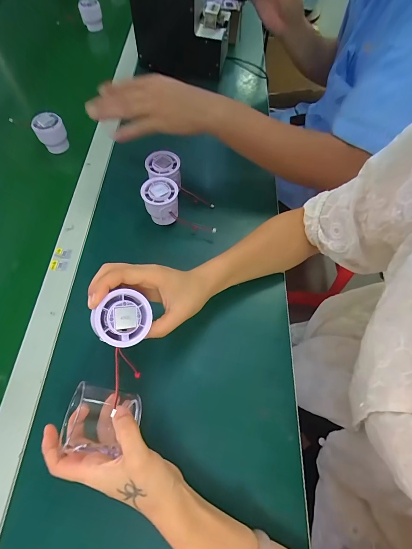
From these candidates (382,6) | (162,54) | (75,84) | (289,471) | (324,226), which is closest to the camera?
(289,471)

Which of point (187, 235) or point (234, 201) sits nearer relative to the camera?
point (187, 235)

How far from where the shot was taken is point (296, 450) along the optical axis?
310 millimetres

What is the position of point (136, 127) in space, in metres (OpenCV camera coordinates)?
(-0.093, -0.197, 0.380)

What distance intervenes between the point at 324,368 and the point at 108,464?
1.124 feet

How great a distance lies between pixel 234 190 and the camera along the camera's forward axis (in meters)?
0.538

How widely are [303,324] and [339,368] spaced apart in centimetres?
15.0

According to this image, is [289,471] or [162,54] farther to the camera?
[162,54]

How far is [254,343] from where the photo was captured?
0.375 metres

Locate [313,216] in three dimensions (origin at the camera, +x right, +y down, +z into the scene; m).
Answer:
(0.138, -0.075, 0.367)

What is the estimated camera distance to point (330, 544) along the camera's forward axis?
40.3 cm

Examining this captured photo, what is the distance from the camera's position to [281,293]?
0.388m

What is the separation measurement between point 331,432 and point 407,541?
0.426ft

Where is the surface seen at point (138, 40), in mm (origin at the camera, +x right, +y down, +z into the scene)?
(-145, -503, 610)

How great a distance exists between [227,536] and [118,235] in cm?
38.1

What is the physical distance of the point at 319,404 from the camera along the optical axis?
0.436 m

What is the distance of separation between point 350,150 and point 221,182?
217mm

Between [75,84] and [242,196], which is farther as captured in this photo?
[75,84]

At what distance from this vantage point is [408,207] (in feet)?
0.823

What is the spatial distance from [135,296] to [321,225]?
0.809ft

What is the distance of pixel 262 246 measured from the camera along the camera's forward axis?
0.350 m

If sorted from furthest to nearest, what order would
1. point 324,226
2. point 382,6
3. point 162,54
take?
1. point 162,54
2. point 382,6
3. point 324,226

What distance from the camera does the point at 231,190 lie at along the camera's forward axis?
1.770 feet
